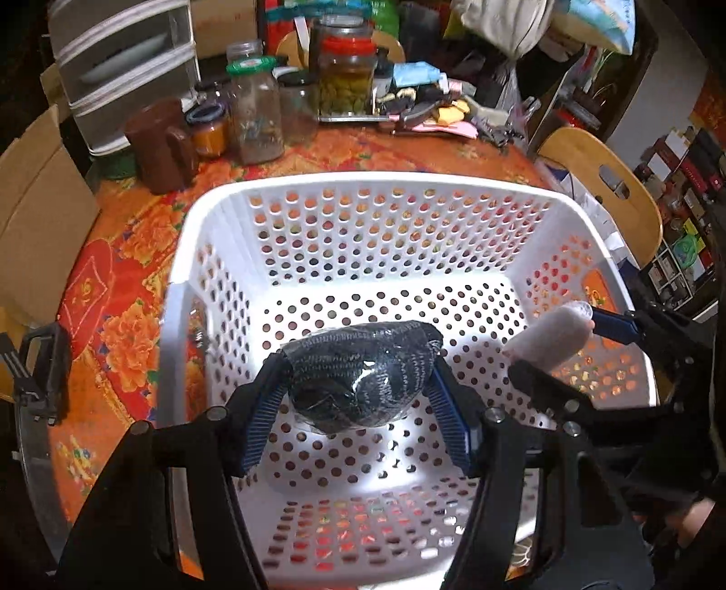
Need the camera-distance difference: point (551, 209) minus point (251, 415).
0.122 m
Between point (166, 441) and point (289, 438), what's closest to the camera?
Point (166, 441)
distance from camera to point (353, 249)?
0.222 m
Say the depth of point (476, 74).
0.597 m
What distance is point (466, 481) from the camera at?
0.157 m
